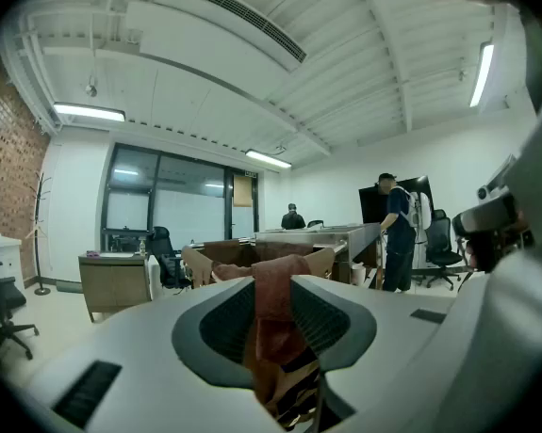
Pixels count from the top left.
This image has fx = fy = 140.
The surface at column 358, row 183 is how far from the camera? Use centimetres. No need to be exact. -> Looking through the camera, the surface at column 358, row 183 is about 292 centimetres away.
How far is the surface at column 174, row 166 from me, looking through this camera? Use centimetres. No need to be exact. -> From where the picture was taken, the surface at column 174, row 166 is about 273 centimetres away.
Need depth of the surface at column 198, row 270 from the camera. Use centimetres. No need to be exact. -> The z-distance from the camera to the surface at column 198, row 270 is 25 centimetres.
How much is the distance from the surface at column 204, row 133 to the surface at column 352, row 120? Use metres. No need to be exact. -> The Euclidean distance from the surface at column 204, row 133 to the surface at column 352, row 120 measures 3.02 metres.
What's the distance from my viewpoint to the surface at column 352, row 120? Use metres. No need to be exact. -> The surface at column 352, row 120 has a depth from the camera of 2.18 metres.
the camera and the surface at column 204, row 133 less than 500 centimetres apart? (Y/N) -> Y
